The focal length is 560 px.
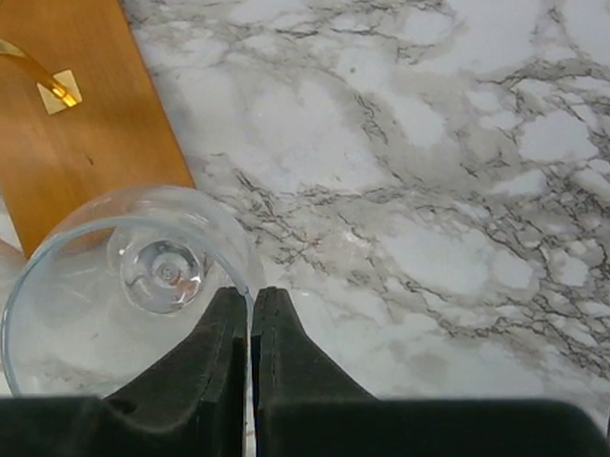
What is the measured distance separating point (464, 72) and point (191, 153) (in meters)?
0.208

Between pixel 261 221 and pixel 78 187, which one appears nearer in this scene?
pixel 78 187

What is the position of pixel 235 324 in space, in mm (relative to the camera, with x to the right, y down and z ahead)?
(-14, 19, 110)

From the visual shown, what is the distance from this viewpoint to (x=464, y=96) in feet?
1.352

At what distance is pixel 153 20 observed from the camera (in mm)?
397

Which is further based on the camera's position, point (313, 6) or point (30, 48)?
point (313, 6)

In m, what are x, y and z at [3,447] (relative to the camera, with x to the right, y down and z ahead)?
(-0.018, 0.013, 0.031)

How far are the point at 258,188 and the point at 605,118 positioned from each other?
0.263 meters

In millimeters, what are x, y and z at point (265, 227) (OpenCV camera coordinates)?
(-28, -1, 393)

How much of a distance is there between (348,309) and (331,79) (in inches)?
6.51

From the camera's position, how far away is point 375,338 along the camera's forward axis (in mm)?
394

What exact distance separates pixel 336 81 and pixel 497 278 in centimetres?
18.3

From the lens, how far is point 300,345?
99 millimetres

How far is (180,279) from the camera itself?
0.697 feet

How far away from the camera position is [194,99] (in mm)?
395

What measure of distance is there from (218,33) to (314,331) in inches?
8.88

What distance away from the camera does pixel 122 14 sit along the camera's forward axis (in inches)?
14.69

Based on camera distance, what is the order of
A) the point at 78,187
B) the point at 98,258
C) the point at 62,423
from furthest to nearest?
the point at 78,187, the point at 98,258, the point at 62,423

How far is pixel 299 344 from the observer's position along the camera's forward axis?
0.100 metres

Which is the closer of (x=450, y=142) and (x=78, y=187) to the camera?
(x=78, y=187)

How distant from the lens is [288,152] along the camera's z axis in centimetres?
39.8

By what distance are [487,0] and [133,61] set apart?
0.864 feet

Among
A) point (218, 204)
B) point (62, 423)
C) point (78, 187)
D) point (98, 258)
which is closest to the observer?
point (62, 423)
